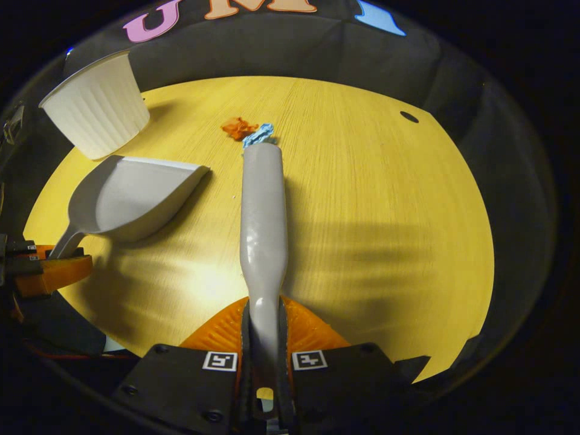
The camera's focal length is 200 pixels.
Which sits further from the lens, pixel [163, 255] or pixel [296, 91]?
pixel [296, 91]
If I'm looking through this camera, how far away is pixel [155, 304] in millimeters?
147
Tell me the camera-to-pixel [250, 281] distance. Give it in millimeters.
111
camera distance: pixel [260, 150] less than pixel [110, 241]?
yes
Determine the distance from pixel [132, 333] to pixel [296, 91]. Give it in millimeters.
537
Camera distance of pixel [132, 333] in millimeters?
126
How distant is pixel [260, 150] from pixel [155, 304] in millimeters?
192
